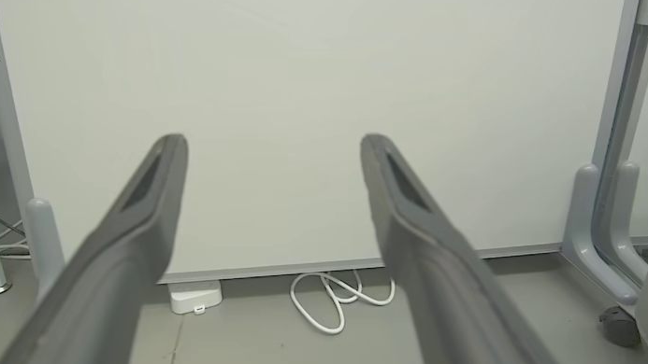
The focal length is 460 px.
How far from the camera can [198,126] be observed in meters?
0.706

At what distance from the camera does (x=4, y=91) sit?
24.96 inches

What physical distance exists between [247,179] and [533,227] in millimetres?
539

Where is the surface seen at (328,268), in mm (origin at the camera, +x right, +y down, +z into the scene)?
(8, 155, 867)

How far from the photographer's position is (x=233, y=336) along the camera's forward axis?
2.663ft

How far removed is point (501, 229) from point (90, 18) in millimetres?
787

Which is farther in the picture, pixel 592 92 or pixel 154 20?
pixel 592 92

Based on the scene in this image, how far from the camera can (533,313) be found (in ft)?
2.855

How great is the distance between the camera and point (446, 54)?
0.712m

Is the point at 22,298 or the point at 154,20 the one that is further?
the point at 22,298

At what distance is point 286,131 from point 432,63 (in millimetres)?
254

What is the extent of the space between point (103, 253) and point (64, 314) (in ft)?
0.038

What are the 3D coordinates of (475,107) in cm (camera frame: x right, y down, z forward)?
(25.0, -12.4, 76.3)

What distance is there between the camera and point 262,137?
0.732m

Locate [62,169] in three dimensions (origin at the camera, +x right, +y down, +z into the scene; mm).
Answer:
(-422, -18, 709)

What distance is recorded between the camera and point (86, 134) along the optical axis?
2.257ft

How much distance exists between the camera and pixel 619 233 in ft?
3.004

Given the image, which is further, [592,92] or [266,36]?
[592,92]

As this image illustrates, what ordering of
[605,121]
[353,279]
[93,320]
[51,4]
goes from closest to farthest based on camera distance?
[93,320]
[51,4]
[605,121]
[353,279]

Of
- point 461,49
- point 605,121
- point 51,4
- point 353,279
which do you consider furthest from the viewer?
point 353,279

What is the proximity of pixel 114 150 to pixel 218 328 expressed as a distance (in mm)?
357

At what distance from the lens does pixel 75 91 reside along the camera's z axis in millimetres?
653

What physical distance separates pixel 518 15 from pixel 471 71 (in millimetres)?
109
